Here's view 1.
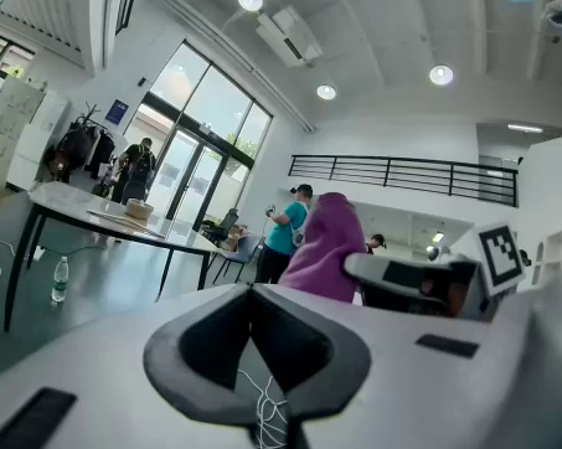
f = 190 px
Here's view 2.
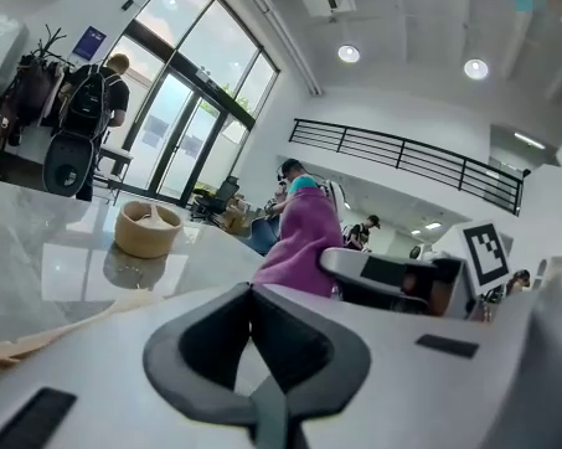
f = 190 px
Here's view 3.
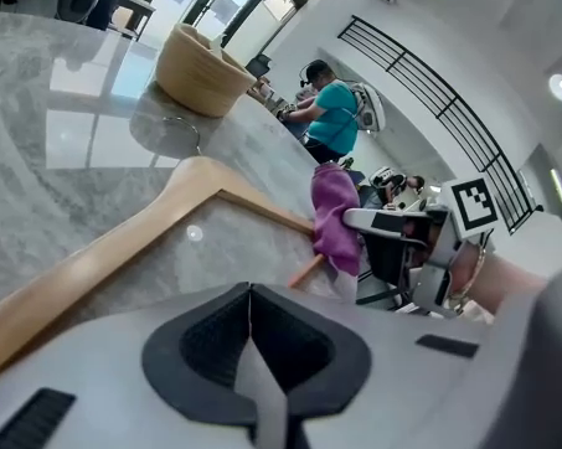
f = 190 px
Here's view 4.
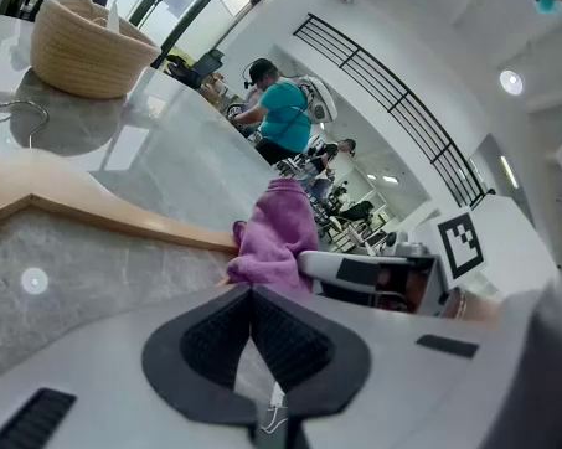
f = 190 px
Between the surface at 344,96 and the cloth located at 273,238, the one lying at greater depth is the surface at 344,96.
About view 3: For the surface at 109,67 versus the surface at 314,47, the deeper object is the surface at 314,47.
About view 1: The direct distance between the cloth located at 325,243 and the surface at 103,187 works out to 3.96 m.
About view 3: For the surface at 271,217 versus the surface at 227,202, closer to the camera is the surface at 227,202.
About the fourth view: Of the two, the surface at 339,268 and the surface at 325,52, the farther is the surface at 325,52.
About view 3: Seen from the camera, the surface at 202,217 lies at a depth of 0.15 m.
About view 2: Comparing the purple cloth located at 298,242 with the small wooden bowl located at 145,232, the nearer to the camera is the purple cloth.
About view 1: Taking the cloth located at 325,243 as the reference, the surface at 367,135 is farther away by 4.76 m.
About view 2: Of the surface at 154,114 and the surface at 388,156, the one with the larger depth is the surface at 388,156.
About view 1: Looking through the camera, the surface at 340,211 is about 0.23 m away.
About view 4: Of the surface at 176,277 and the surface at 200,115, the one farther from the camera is the surface at 200,115.
